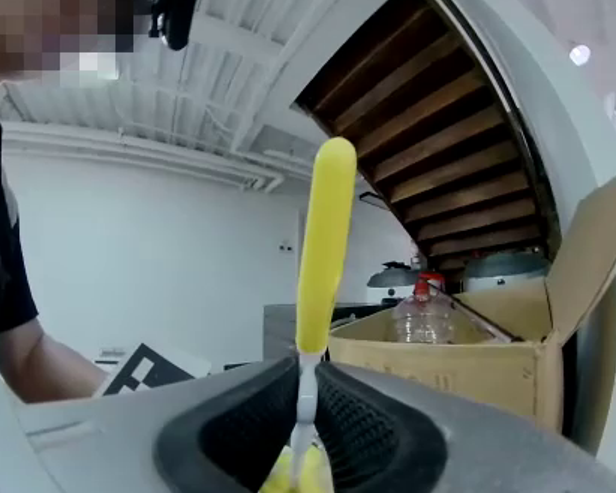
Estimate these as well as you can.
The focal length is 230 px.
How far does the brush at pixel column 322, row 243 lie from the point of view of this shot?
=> Its depth is about 0.08 metres.
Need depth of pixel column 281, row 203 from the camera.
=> The camera is 2.97 metres from pixel column 281, row 203.
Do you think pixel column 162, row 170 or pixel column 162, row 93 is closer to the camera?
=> It looks like pixel column 162, row 93 is nearer.
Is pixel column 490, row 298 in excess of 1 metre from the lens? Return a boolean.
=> false
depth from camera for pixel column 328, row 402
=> Somewhere near 0.09 metres.
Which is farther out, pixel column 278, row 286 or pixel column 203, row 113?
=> My answer is pixel column 278, row 286.
